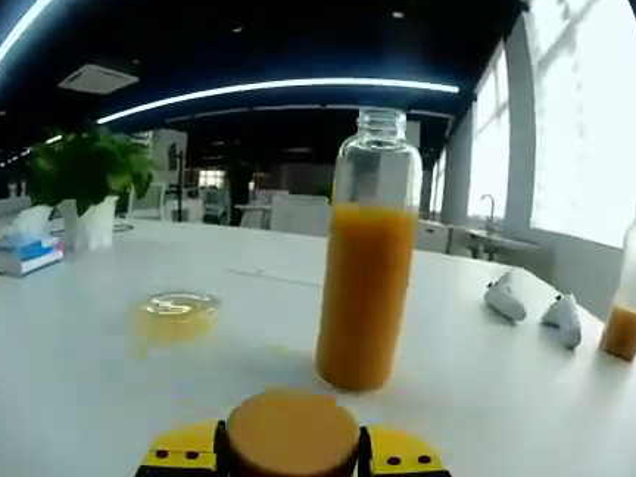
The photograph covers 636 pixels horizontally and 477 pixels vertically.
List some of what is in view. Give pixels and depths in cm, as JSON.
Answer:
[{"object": "round orange cap", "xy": [292, 449], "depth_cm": 7.8}]

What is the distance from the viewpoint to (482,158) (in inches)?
127.96

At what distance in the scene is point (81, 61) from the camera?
95.69 inches

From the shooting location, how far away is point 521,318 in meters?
0.379

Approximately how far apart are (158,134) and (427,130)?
15.358 feet

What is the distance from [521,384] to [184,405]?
0.985 ft

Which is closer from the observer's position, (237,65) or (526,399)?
(526,399)

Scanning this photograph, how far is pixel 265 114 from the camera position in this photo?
16.757ft

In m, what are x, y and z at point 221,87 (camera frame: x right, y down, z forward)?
(-1.384, -2.285, 4.110)

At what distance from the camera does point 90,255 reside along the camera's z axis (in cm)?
56.7

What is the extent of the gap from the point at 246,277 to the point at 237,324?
0.625 ft

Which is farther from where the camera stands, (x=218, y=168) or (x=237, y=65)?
(x=218, y=168)

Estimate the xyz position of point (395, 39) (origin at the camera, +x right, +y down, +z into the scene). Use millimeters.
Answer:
(924, -2377, 3063)

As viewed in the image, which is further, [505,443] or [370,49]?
[370,49]

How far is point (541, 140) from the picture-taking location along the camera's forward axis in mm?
1644

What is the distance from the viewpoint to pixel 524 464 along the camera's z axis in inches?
5.25

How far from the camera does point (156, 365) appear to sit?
0.738ft

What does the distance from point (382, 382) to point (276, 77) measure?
4475 mm
